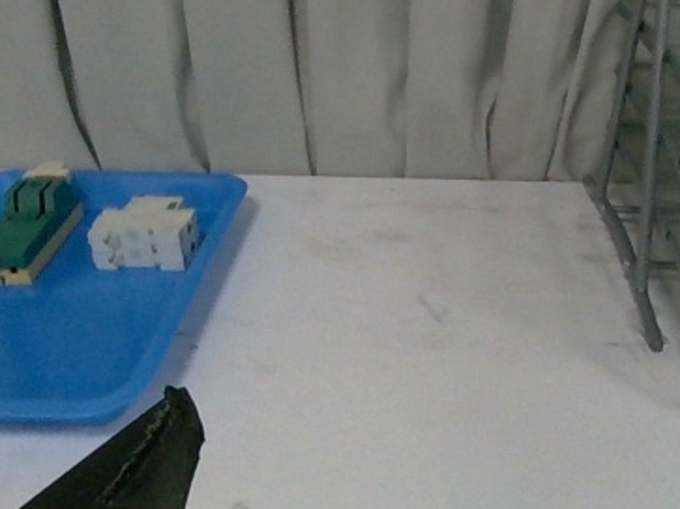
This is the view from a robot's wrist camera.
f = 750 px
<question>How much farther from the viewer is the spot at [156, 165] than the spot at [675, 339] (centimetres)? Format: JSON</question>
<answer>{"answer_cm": 25.1}</answer>
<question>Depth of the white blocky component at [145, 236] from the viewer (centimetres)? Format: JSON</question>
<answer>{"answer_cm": 60.6}</answer>
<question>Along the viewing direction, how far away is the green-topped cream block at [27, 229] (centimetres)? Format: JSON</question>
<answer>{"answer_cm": 63.0}</answer>
